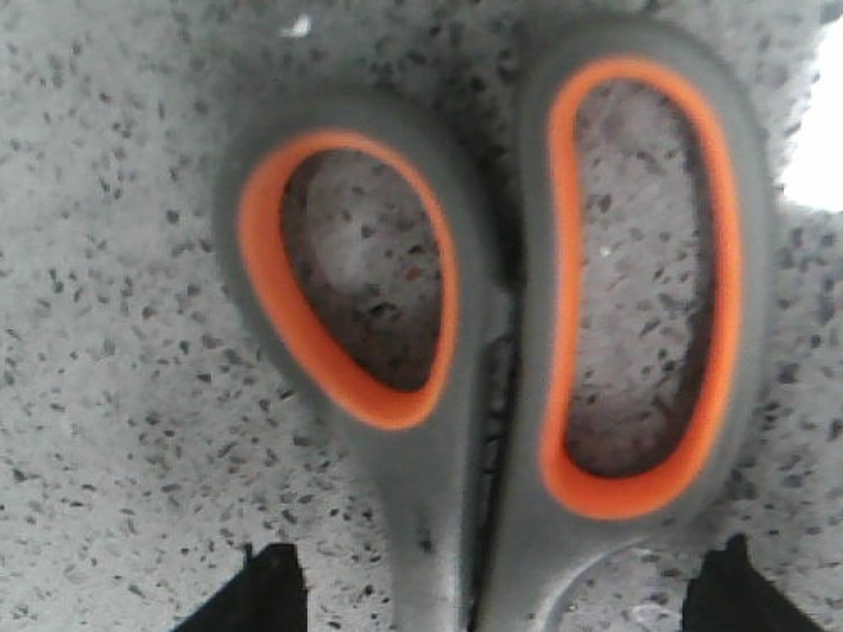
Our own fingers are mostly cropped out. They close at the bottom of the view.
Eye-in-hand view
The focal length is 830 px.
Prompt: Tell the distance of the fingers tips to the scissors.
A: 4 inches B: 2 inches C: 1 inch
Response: C

